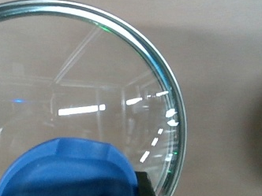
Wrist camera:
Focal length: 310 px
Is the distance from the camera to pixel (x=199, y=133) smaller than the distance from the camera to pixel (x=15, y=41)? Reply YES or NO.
NO
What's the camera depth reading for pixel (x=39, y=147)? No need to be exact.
It's 12cm away.
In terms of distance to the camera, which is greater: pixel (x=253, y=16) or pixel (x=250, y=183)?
Pixel (x=250, y=183) is farther.
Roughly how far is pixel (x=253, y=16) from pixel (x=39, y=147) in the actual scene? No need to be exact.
Straight line: 32cm.
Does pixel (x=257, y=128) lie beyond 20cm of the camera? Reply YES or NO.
YES
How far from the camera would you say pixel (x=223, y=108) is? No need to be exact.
Close to 39cm.
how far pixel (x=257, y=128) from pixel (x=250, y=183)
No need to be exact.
Looks like 8cm.
